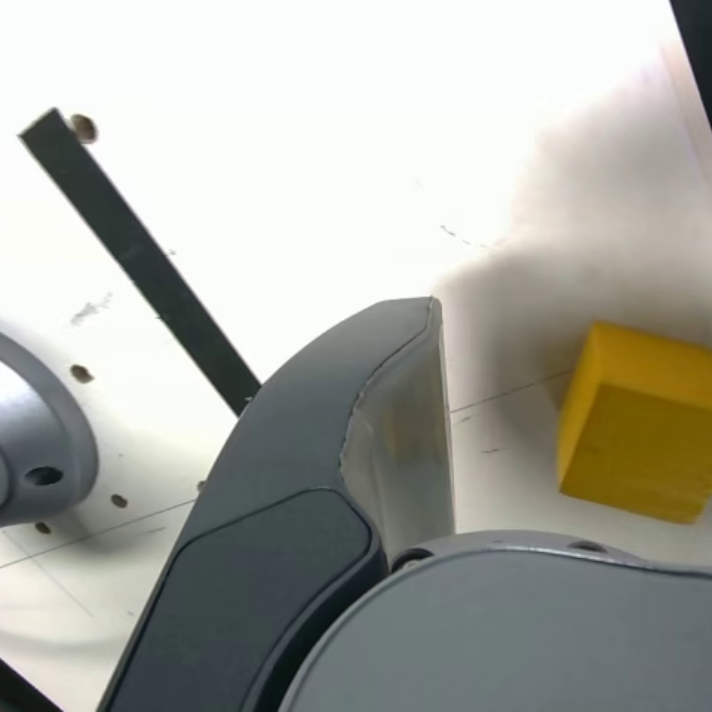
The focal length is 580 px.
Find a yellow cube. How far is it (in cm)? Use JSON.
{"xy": [654, 414], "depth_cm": 15.0}
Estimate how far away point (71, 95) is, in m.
0.180
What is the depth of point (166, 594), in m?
0.065
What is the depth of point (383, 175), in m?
0.174
